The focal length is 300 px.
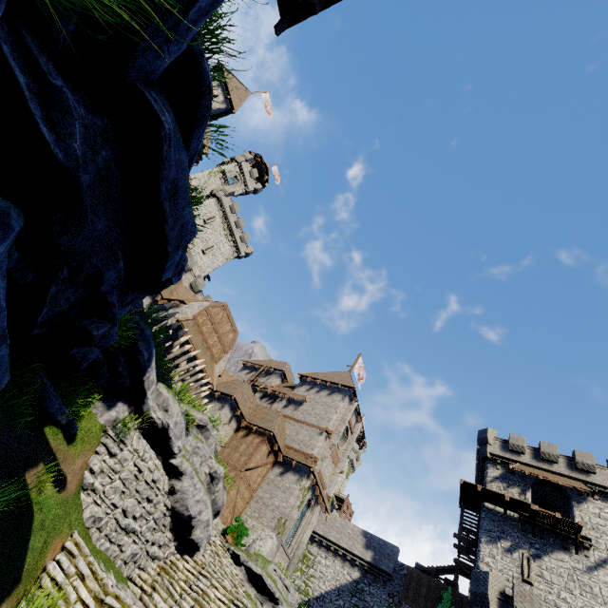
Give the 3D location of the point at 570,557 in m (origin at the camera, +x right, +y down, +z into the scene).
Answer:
(20.30, 19.28, 23.16)

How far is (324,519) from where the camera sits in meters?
36.1

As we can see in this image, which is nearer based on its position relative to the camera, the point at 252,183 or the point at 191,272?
the point at 191,272

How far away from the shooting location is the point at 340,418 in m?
29.8

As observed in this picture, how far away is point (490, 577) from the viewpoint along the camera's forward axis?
61.3 ft

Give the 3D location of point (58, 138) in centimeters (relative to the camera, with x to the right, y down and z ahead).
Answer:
(-236, -160, 293)

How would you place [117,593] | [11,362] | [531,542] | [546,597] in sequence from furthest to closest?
[531,542], [546,597], [117,593], [11,362]

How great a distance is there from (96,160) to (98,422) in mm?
8579

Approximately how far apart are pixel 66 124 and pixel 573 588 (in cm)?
3612

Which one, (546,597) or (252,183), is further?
(252,183)

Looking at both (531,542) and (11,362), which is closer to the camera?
(11,362)

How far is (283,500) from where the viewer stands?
23188 millimetres

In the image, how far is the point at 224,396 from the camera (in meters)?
25.8

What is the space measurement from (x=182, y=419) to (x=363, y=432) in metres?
26.8

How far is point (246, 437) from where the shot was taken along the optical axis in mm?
25188

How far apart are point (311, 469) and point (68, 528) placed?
1922 cm

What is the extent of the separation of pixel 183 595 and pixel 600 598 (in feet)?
94.1

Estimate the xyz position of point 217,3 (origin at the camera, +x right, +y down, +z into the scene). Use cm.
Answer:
(-84, -292, 295)

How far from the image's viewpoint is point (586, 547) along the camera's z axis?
23.2m

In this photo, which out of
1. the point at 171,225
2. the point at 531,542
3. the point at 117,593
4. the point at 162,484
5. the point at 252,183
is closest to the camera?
the point at 171,225

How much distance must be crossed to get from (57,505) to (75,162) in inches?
328

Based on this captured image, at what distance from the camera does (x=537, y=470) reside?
28.3m

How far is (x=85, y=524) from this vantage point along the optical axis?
857 cm
